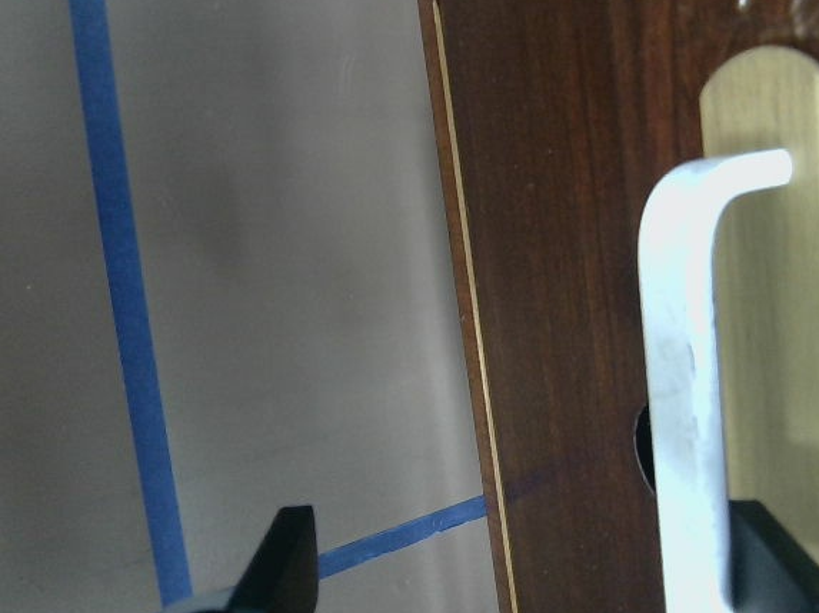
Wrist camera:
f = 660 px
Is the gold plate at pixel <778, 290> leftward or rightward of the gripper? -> I'm going with right.
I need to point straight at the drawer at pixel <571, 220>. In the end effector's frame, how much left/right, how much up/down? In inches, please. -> Shift 0.8in to the right and 2.8in up.
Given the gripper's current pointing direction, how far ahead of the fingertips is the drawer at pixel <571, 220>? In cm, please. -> Roughly 5.5cm.
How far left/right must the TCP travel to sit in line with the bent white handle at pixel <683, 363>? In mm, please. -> Around 31mm to the right.
